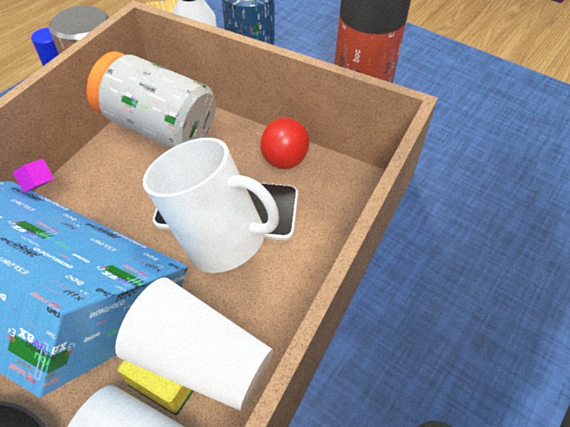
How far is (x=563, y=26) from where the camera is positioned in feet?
6.569

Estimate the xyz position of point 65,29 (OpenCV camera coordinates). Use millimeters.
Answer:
(-268, -225, 620)

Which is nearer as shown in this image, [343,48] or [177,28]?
[343,48]

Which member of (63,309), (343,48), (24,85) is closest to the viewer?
(63,309)

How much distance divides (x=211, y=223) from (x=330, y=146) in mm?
242

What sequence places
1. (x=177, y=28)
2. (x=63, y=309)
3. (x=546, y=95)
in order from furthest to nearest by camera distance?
(x=546, y=95)
(x=177, y=28)
(x=63, y=309)

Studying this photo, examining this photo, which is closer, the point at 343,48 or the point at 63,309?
the point at 63,309

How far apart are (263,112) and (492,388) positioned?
41.3cm

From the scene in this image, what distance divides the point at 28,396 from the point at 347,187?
0.394 m

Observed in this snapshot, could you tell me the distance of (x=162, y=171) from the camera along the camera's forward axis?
49.7 cm

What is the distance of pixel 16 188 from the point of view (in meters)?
0.529

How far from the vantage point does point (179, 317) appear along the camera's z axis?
38.8 centimetres

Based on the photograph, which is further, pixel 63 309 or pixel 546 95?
pixel 546 95

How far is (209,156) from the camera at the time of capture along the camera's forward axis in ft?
1.662

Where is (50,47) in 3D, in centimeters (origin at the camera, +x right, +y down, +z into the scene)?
(-31.9, -22.6, 69.0)

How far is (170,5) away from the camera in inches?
29.66

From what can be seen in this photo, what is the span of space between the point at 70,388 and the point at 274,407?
0.225m

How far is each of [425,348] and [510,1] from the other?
2079 mm

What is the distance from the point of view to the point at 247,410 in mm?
449

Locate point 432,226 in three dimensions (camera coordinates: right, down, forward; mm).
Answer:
(169, 15, 580)

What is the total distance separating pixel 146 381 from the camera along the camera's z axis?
0.424 metres

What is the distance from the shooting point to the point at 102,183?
0.610 metres

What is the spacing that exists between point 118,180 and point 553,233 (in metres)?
0.511
